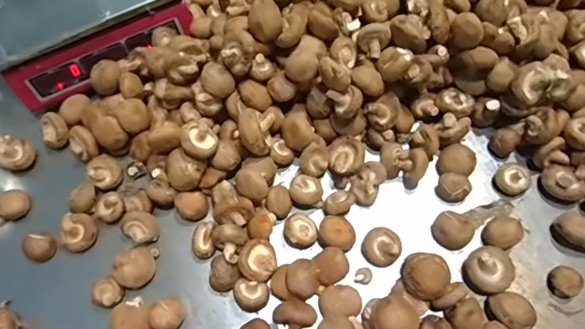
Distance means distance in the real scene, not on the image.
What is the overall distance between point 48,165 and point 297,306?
450 millimetres

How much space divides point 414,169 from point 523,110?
174 millimetres

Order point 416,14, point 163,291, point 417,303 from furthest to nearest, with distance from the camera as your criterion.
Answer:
1. point 416,14
2. point 163,291
3. point 417,303

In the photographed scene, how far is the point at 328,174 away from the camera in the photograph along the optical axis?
1.990 ft

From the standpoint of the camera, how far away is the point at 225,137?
594 millimetres

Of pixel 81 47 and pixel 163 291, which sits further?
pixel 81 47

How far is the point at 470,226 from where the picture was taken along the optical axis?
0.525 meters

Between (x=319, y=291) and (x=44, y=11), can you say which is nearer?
(x=319, y=291)

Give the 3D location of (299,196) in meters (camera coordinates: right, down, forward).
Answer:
(0.010, 0.044, 0.565)

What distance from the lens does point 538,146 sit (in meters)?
0.575

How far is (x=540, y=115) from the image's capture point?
22.08 inches

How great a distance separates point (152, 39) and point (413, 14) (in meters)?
0.403

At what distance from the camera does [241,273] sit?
518mm

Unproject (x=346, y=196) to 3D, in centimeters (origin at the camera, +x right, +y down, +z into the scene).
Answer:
(7.4, 4.4, 56.3)

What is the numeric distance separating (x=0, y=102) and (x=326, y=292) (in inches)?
24.74

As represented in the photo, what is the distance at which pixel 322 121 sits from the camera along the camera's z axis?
0.604 meters

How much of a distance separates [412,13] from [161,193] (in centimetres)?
45.4

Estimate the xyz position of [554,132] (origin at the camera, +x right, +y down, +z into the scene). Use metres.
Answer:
(0.353, -0.043, 0.554)

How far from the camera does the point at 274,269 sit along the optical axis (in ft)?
1.723

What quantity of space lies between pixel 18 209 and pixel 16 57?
22.0 centimetres

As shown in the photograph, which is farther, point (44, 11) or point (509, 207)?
point (44, 11)

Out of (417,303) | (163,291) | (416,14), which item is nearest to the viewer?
(417,303)

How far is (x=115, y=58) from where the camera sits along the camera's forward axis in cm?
64.2
